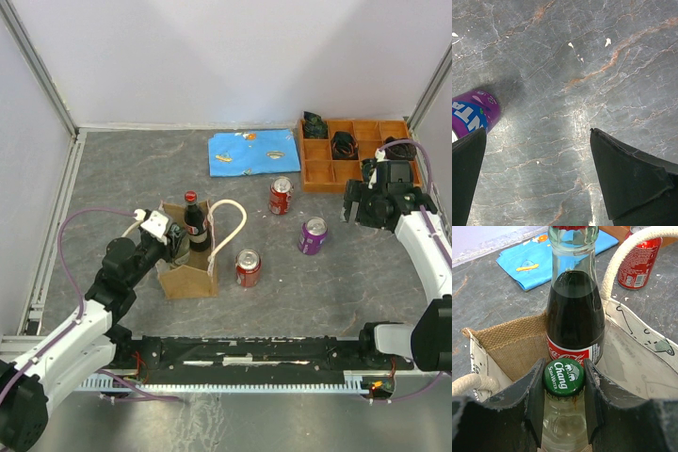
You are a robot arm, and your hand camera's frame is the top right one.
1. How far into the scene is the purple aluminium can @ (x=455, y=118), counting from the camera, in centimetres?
It's 17.7 cm away.
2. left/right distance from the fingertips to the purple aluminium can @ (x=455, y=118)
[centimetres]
7.9 cm to the left, more or less.
